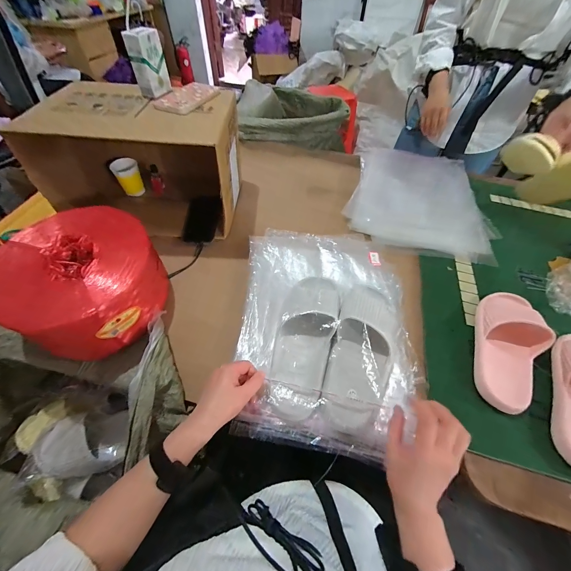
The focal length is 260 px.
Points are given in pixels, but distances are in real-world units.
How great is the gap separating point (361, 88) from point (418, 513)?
2.658m

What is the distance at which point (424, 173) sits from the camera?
2.811 feet

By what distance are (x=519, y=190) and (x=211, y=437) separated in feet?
3.496

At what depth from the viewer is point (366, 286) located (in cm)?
58.3

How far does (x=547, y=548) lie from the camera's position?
84.7 centimetres

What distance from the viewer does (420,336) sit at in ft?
1.783

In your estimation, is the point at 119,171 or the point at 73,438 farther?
the point at 119,171

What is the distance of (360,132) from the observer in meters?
2.373

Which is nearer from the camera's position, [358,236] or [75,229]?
[75,229]

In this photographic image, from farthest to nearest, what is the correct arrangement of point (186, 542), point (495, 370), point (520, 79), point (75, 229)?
point (520, 79) > point (75, 229) > point (495, 370) > point (186, 542)

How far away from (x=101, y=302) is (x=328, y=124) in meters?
1.129

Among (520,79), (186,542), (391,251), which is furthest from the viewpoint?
(520,79)

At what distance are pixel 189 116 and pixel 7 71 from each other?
145.7cm

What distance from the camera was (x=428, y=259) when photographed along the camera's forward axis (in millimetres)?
677

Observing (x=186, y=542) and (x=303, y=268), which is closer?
(x=186, y=542)

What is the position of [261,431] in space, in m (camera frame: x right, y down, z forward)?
(-0.038, 0.239, 0.426)

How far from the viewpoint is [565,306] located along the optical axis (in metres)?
0.575

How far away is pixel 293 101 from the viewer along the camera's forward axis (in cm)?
130.0

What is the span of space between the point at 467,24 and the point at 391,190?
55.5 cm

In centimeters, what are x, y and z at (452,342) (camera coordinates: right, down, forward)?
(33.6, 11.4, 52.6)

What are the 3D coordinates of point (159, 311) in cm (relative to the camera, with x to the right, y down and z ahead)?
(-25.4, 5.2, 52.4)

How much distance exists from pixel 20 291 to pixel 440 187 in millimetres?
1077

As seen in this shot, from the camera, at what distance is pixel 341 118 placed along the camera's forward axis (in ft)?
3.739
